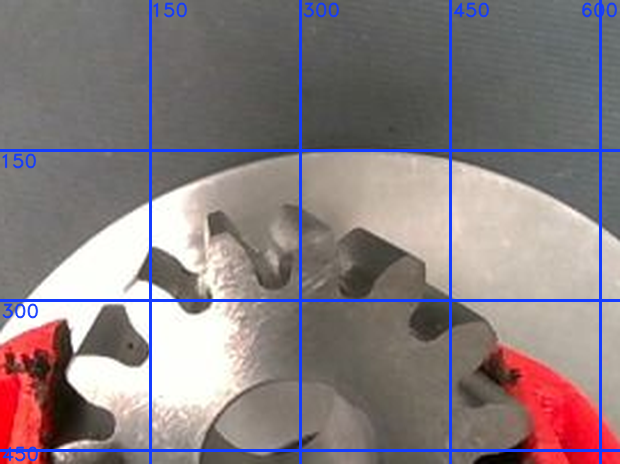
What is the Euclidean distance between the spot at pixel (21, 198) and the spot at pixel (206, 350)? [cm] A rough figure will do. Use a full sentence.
Between the spot at pixel (21, 198) and the spot at pixel (206, 350), the distance is 8 centimetres.
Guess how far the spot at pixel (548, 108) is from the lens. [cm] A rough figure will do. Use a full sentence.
In camera coordinates, the spot at pixel (548, 108) has a depth of 16 centimetres.
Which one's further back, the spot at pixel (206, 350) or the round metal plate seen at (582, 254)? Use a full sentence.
Checking the spot at pixel (206, 350) against the round metal plate seen at (582, 254), the farther from the camera turns out to be the round metal plate seen at (582, 254).
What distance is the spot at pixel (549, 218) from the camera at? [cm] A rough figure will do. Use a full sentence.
The camera sees the spot at pixel (549, 218) at a depth of 15 centimetres.
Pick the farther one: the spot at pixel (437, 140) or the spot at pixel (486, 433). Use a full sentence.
From the camera's viewpoint, the farther of the spot at pixel (437, 140) and the spot at pixel (486, 433) is the spot at pixel (437, 140).
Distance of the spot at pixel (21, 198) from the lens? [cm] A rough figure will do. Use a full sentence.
The camera is separated from the spot at pixel (21, 198) by 14 centimetres.
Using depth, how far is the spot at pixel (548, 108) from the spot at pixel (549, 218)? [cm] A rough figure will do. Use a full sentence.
The spot at pixel (548, 108) and the spot at pixel (549, 218) sit about 2 centimetres from each other.
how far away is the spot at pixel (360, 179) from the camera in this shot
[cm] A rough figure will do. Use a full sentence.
The z-distance from the camera to the spot at pixel (360, 179) is 15 centimetres.
